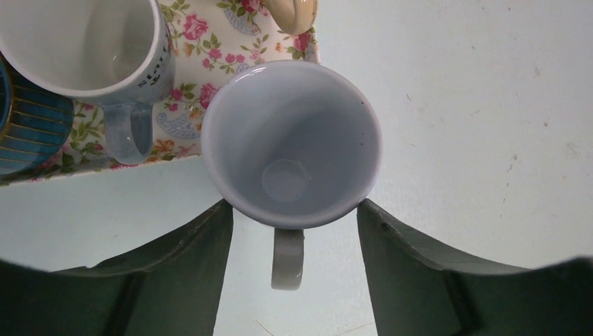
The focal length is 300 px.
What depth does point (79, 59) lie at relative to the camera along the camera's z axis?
18.2 cm

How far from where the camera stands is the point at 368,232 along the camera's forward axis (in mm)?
119

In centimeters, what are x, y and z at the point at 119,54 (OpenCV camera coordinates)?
(-13.0, -8.2, 21.5)

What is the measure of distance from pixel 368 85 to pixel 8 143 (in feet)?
0.789

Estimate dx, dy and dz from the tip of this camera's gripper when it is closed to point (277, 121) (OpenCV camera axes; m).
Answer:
(-0.009, -0.043, 0.004)

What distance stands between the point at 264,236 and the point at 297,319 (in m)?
0.072

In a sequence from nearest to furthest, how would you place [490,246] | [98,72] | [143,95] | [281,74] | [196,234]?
[196,234] < [281,74] < [143,95] < [98,72] < [490,246]

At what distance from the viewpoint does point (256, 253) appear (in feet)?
0.777

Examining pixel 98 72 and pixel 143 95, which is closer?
pixel 143 95

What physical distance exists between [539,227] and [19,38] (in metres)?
0.400

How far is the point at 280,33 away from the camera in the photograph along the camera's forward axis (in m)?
0.238

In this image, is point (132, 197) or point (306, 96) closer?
point (306, 96)

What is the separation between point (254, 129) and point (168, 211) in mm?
120

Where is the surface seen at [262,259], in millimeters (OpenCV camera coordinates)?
(-28, 72, 237)

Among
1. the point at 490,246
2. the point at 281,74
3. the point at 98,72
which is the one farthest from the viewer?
the point at 490,246

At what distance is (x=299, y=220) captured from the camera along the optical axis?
122 mm

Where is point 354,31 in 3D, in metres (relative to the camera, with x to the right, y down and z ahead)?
(0.047, -0.116, 0.254)

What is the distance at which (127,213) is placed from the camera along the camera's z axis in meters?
0.221

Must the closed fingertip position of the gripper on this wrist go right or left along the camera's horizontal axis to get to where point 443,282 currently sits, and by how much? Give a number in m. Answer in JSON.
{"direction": "right", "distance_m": 0.030}

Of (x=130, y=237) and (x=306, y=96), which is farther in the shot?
(x=130, y=237)

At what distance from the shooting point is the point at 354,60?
254 millimetres

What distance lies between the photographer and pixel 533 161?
283mm

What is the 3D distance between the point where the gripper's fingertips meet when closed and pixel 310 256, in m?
0.109

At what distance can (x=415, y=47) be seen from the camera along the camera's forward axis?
0.865ft

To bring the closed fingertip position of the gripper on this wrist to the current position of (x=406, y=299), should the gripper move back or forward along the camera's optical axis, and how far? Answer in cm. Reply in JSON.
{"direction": "back", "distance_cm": 7.1}

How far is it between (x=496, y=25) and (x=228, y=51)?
9.75 inches

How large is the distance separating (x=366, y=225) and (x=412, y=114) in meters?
0.172
